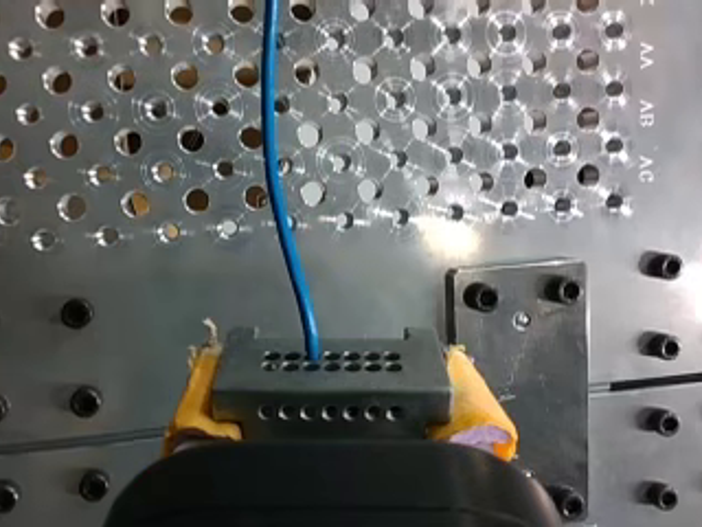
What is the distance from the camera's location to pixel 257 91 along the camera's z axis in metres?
0.22

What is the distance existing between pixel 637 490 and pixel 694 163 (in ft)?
0.42

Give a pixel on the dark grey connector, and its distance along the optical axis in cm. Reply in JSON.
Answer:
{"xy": [332, 380], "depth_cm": 11.2}

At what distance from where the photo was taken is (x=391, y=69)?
0.748 ft

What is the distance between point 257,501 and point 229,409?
1.47 inches

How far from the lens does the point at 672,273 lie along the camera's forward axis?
0.825ft

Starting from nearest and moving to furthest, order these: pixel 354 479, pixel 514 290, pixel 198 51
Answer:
1. pixel 354 479
2. pixel 198 51
3. pixel 514 290

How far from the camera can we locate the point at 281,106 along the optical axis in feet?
0.74

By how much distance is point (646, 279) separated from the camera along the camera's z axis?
0.832 ft

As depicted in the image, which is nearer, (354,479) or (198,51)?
(354,479)

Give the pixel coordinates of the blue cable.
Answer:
(277, 198)

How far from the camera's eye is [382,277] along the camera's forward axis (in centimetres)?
23.5

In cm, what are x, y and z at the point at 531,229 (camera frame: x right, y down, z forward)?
(6.5, -1.2, 24.3)

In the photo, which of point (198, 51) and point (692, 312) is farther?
point (692, 312)

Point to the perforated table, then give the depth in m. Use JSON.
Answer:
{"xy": [16, 141], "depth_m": 0.209}

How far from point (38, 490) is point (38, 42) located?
0.15 meters

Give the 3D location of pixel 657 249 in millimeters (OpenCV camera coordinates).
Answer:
(114, -5, 253)

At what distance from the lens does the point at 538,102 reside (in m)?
0.24

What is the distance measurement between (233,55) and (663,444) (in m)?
0.22

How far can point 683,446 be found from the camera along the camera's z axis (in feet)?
0.86
